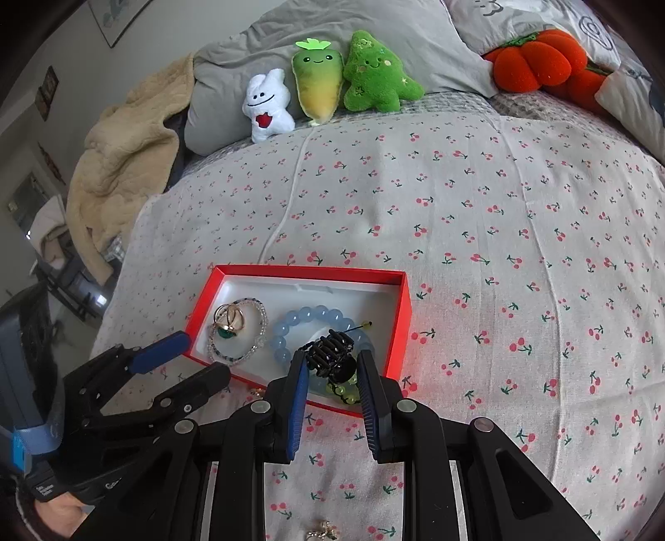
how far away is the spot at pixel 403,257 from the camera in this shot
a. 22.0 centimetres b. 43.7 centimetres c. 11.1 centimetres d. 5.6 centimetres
a. 22.0 centimetres
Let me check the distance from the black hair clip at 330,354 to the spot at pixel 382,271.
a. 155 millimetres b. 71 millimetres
b. 71 millimetres
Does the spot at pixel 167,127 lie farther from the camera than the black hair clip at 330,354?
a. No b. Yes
b. Yes
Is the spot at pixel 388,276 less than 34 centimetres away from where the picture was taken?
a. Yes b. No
a. Yes
